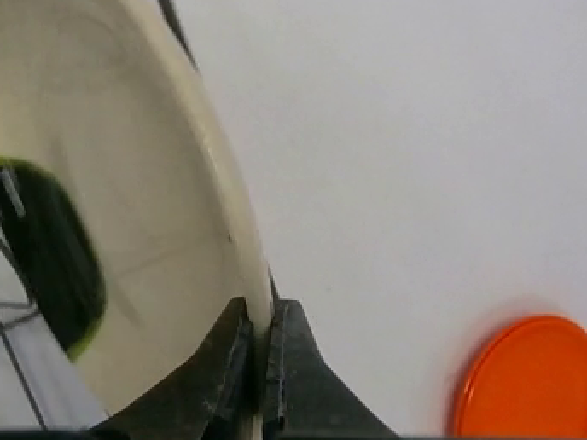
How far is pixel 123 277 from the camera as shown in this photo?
0.205 m

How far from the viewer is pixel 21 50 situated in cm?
19.5

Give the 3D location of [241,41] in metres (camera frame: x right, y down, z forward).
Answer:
(-0.030, -0.102, 0.385)

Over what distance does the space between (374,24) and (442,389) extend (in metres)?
0.246

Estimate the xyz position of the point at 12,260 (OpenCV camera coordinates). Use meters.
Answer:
(-0.137, 0.020, 0.325)

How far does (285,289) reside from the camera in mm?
398

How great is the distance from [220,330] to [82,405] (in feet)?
0.828

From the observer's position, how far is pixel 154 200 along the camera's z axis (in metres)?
0.186

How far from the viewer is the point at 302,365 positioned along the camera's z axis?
0.331 feet

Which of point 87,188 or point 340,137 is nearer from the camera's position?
point 87,188

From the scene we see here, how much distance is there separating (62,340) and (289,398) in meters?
0.158

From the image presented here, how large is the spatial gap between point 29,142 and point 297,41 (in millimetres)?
224

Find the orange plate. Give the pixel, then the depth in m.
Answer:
[536,379], 0.486 m

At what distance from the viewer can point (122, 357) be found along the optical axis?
0.692 feet

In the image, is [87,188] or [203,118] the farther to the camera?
[87,188]

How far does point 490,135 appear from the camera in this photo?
47.2 cm

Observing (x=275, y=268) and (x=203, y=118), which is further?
(x=275, y=268)

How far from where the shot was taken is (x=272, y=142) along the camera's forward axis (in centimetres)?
39.4
